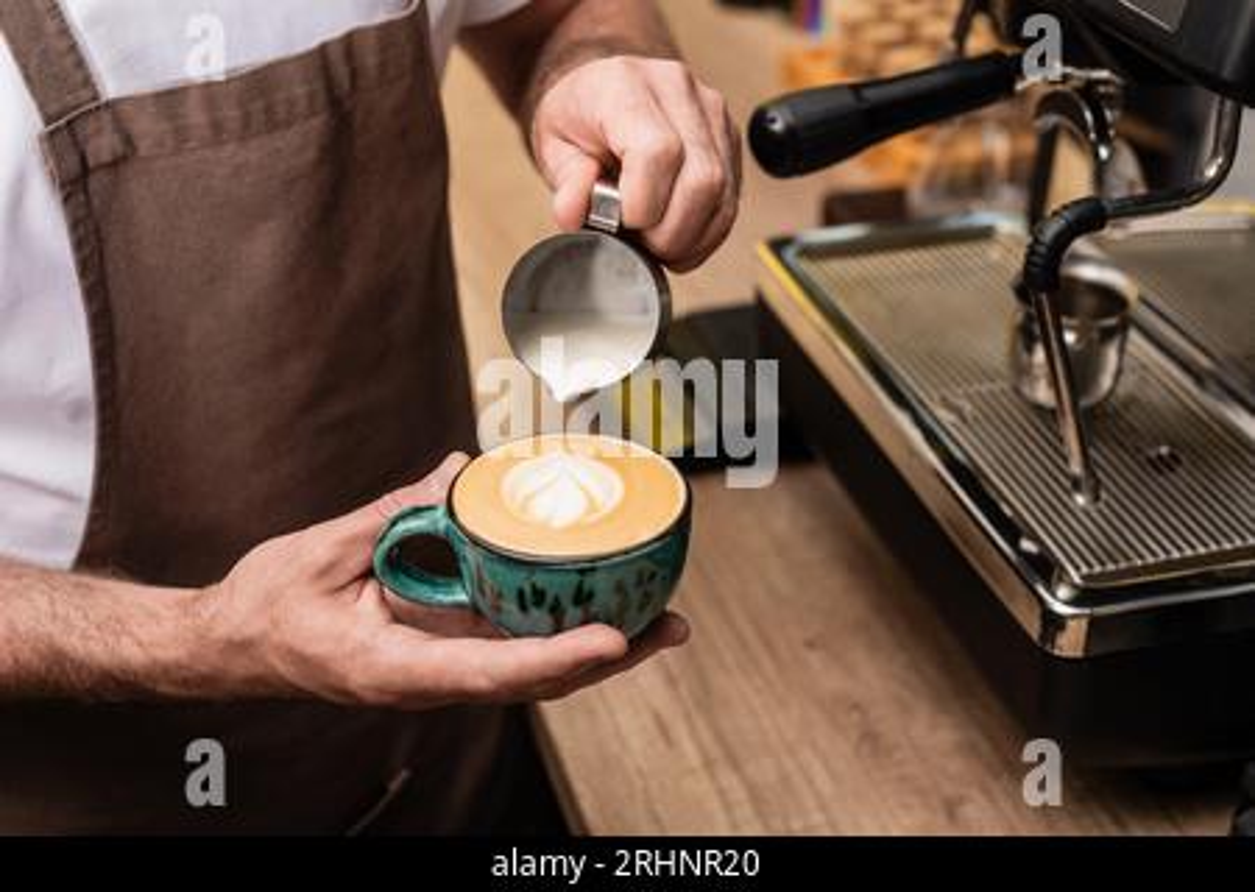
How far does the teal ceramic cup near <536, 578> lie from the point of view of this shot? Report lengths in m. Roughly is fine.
Approximately 0.88 m.
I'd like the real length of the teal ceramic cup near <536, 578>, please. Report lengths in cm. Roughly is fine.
Roughly 12 cm.
